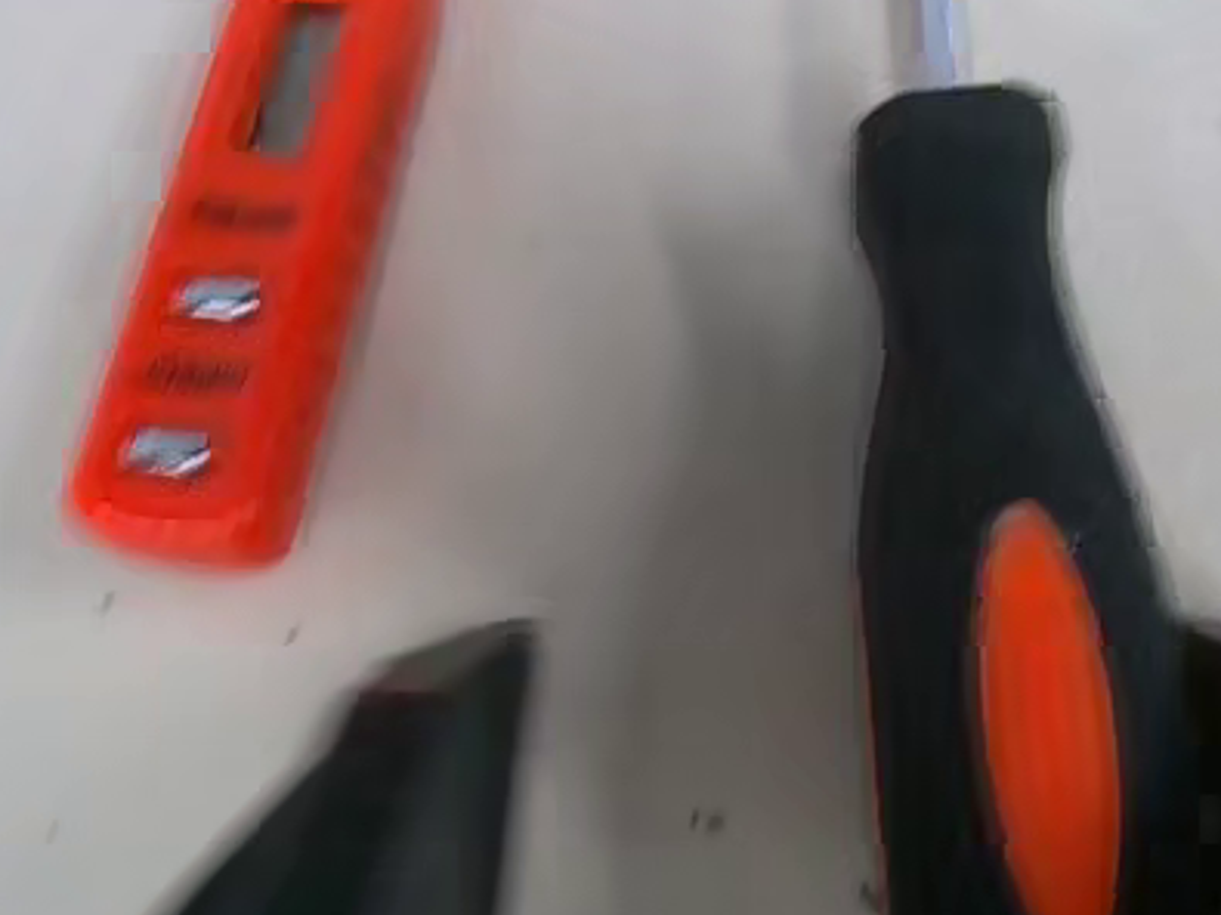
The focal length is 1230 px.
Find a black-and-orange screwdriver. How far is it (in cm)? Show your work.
Pixel: (1030, 693)
Edge pixels: (862, 535), (1136, 513)
Size in the image = sqrt((1136 - 862)^2 + (535 - 513)^2) = 275 px
True size ≈ 2.0 cm
Distance from the camera = focal length * true size / size in the image = 1230 * 2.0 / 275 = 8.9 cm
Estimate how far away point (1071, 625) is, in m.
0.087
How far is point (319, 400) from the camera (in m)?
0.114
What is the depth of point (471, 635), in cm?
10.3
